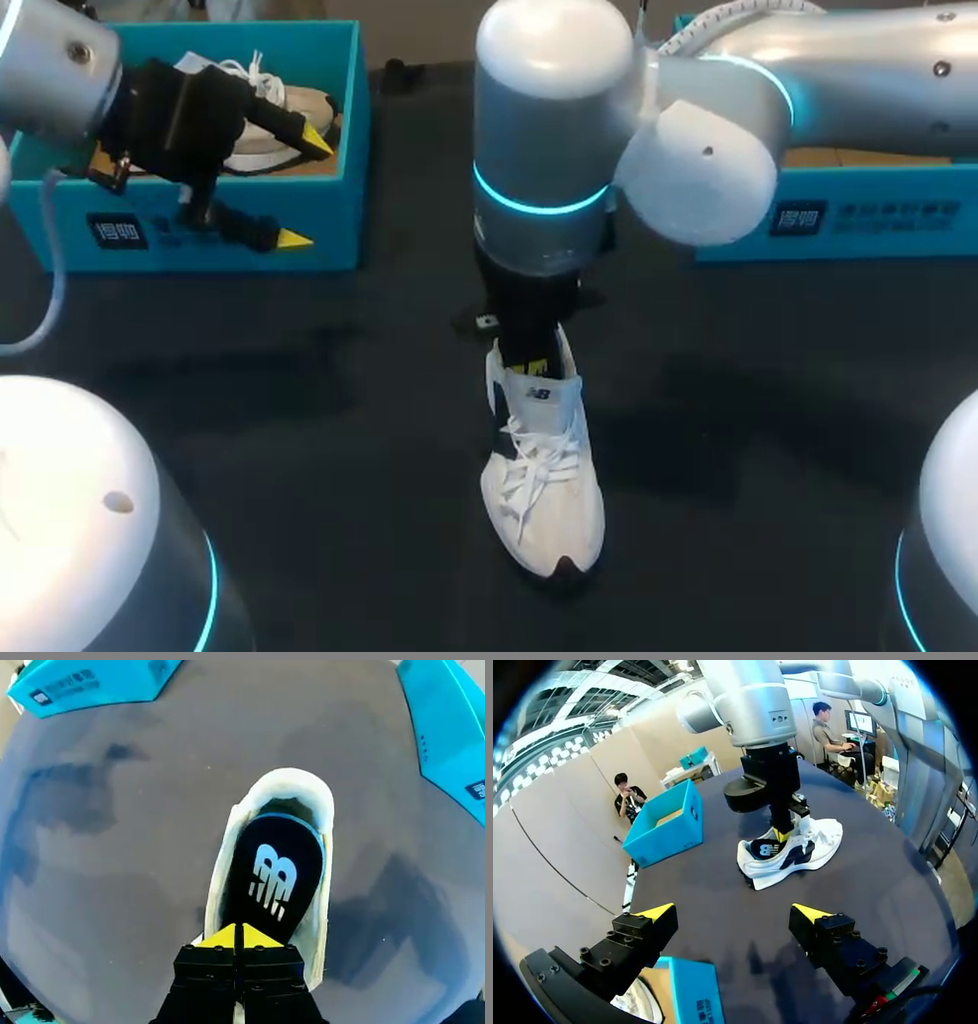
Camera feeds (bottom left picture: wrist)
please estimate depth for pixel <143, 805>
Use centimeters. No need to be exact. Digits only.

22

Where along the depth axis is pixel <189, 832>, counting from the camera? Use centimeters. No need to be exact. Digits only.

21

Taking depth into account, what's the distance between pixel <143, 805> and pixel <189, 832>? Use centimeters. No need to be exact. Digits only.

7

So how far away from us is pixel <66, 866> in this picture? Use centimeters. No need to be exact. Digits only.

21

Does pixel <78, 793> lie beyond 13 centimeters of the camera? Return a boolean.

true

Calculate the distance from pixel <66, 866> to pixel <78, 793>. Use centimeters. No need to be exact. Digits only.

10

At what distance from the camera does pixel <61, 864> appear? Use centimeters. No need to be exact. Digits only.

21

